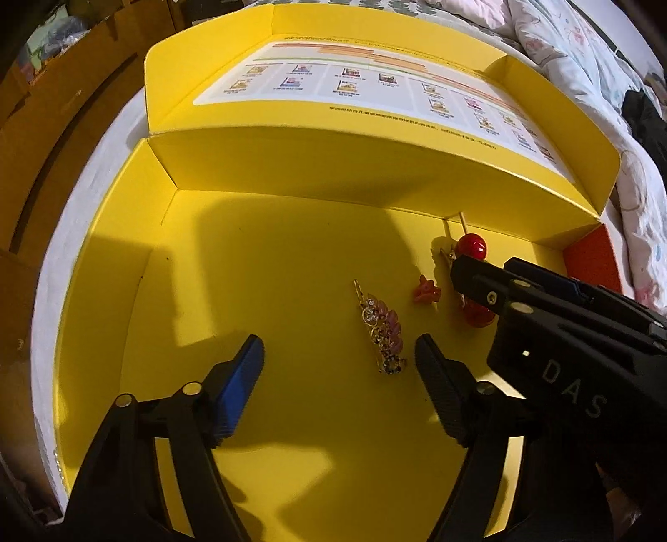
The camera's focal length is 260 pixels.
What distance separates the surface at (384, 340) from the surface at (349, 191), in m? 0.086 meters
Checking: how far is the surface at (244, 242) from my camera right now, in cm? 14.2 centimeters
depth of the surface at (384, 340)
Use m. 0.119 meters
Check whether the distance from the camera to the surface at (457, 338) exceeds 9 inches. Nope
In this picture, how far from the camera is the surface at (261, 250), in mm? 141 millimeters
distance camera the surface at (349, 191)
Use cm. 14.6 centimeters
